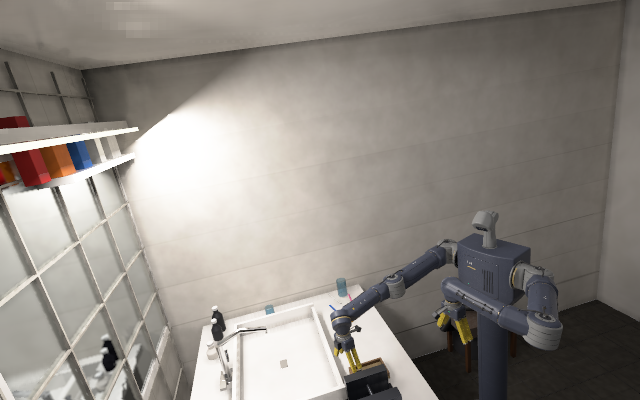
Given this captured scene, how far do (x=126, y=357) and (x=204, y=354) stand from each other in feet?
1.817

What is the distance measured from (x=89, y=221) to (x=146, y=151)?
0.575m

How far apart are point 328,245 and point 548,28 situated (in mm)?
2181

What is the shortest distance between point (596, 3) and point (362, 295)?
2.695 m

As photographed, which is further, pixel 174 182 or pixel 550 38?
pixel 550 38

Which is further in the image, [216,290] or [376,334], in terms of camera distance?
[216,290]

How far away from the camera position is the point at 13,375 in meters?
0.924

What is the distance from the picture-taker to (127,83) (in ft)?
5.995

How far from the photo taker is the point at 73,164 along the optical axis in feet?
4.506

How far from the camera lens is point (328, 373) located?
5.637 feet

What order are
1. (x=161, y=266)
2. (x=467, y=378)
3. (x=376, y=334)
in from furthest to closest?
1. (x=467, y=378)
2. (x=161, y=266)
3. (x=376, y=334)

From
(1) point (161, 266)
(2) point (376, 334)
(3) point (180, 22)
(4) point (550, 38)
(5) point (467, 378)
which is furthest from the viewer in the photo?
(5) point (467, 378)

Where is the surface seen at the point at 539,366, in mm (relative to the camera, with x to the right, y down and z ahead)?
(1690, 1282, 2541)

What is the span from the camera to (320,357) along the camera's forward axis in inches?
72.18

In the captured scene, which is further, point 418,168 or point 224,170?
point 418,168

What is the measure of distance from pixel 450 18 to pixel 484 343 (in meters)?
1.914

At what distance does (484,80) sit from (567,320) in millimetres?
2273

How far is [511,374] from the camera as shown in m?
2.513

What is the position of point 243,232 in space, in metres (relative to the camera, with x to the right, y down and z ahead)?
(-0.507, 0.216, 2.190)

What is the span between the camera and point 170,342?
220.6cm

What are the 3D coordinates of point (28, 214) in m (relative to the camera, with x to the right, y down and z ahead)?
(-0.992, 0.049, 1.123)

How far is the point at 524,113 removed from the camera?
2455 mm

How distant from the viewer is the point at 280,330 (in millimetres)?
2108
